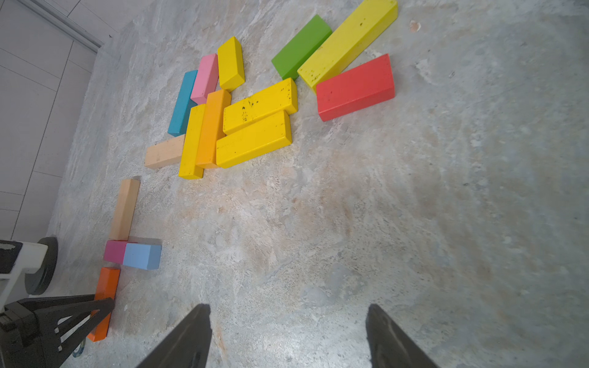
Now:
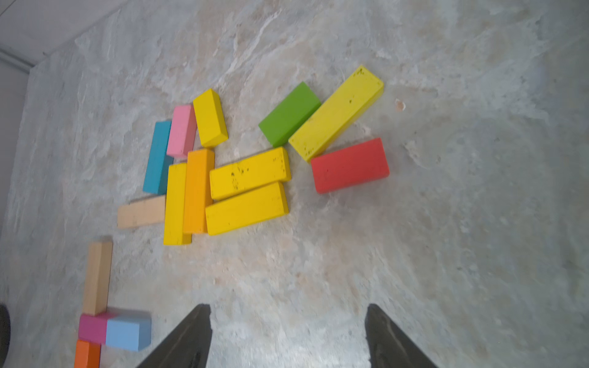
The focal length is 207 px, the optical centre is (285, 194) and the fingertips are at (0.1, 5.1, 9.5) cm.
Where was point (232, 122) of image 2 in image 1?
[250, 66]
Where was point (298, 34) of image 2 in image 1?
out of view
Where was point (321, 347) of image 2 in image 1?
[309, 269]
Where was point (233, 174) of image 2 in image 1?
[244, 107]
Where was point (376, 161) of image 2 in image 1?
[382, 77]
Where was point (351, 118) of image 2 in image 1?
[360, 41]
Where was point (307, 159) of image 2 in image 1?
[313, 85]
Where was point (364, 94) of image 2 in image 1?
[376, 15]
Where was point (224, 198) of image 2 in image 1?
[234, 131]
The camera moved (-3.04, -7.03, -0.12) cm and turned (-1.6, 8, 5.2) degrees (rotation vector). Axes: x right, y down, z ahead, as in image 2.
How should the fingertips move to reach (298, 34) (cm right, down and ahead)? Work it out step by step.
Match in image 1: out of view, so can't triangulate
Estimated depth ≈ 23.2 cm
Right of the camera ≈ 1.4 cm
Down from the camera ≈ -16.8 cm
From the fingertips = (right, down, depth) - fingertips = (1.4, -16.8, 23.2) - (0.1, 5.1, 9.5) = (1.3, -21.9, 13.7) cm
Between the fingers? no
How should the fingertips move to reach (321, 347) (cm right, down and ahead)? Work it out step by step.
Match in image 1: (309, 269)
Lens distortion: small
With the camera's turn undone = (309, 269) rotated by (1.6, -8, -5.2) degrees = (286, 261)
Disparity in y = 261 - 347 = -86 px
Pixels from centre = 261 - 194 = 67 px
Depth = (focal length * move down - pixels from centre * move ahead) / disparity = (207 * (-7.03) - 67 * (-0.12)) / (-86) = (-1455.21 - (-8.04)) / (-86) = -1447.17 / (-86) = 16.8 cm
Right of the camera ≈ 3.0 cm
Down from the camera ≈ 11.5 cm
From the fingertips = (right, down, depth) - fingertips = (3.0, 11.5, 16.8) - (0.1, 5.1, 9.5) = (2.9, 6.4, 7.3) cm
Between the fingers? no
